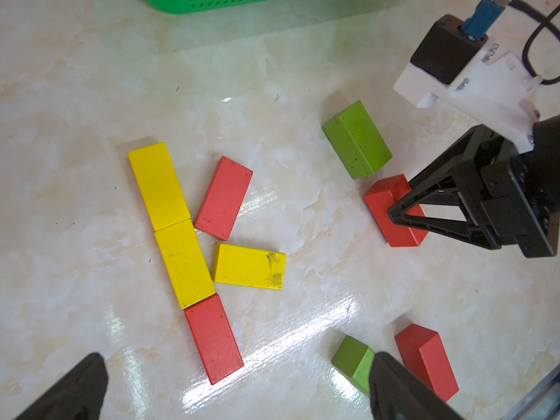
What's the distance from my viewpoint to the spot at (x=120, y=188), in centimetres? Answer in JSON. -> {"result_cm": 20.5}
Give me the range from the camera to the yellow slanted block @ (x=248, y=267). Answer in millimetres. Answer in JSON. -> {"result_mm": 230}
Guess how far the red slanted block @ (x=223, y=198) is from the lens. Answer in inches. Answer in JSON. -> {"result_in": 8.9}
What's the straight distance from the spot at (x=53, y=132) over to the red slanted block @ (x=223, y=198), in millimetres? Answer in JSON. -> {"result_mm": 137}
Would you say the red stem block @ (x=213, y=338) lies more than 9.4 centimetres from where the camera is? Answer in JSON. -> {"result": true}
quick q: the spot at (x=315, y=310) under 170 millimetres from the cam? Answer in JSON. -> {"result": false}
